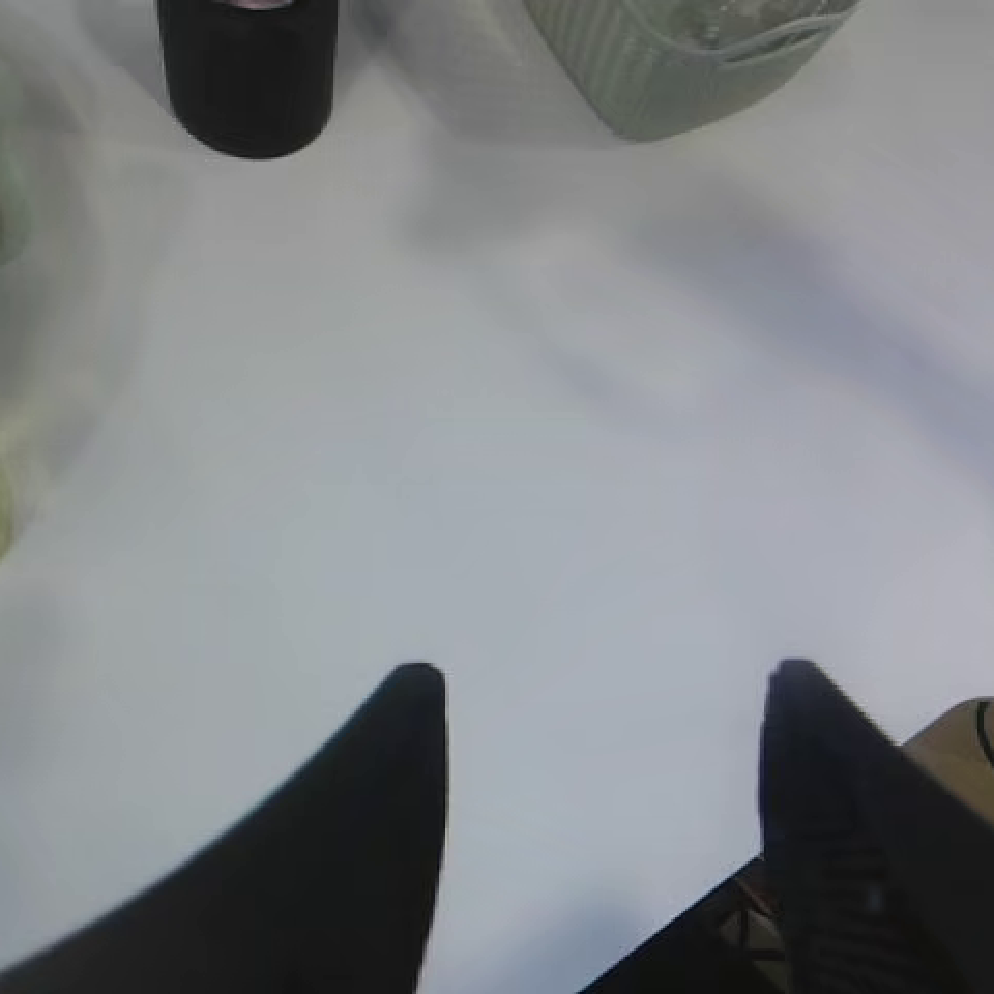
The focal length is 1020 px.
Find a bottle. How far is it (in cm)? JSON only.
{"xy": [247, 63], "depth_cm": 45.2}
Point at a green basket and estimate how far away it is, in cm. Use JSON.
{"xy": [653, 83], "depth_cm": 51.8}
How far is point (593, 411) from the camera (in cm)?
52.3
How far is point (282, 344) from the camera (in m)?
0.488
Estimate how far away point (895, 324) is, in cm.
59.4
